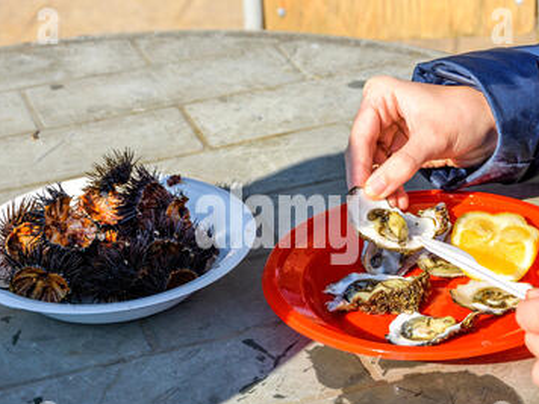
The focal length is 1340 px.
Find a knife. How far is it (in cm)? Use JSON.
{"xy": [470, 265], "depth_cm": 87.9}
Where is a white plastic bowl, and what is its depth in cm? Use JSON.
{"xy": [200, 211], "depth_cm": 96.8}
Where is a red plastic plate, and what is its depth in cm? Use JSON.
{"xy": [364, 330], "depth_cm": 88.0}
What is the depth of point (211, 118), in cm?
121.1
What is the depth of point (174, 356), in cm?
86.8
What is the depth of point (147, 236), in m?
0.87
